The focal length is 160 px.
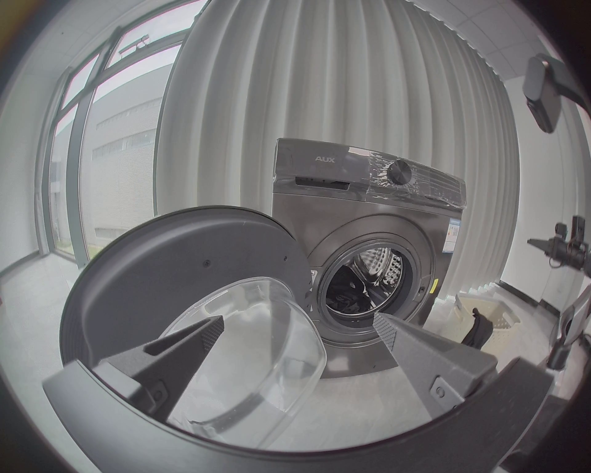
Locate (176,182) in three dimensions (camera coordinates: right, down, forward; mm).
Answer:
(-593, -271, 667)

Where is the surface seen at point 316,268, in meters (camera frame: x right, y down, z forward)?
(0.054, 0.083, 0.401)

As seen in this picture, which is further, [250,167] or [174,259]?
[250,167]

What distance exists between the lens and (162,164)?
62.4 centimetres

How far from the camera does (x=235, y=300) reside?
17.1 cm

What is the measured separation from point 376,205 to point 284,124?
571mm

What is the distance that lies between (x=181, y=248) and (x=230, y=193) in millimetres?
657

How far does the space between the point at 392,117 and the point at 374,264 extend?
80.6 cm

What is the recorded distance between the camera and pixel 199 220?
131 millimetres

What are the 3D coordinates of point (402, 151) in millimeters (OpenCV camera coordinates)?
(563, -447, 679)

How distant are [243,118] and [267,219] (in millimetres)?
661

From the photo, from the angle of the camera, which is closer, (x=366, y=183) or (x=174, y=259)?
(x=174, y=259)

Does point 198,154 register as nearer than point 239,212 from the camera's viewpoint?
No

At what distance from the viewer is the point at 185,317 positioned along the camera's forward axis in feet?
0.404

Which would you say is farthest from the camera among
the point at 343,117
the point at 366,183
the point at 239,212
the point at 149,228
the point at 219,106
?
the point at 343,117

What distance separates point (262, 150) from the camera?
2.232 feet

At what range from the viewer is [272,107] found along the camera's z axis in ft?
2.015

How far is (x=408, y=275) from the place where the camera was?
0.436 metres

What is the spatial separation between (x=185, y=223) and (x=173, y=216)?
0.014 meters

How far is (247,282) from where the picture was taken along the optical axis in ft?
0.616

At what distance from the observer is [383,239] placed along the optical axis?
1.241 feet

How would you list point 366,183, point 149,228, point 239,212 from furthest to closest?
1. point 366,183
2. point 239,212
3. point 149,228

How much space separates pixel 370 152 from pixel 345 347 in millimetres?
597
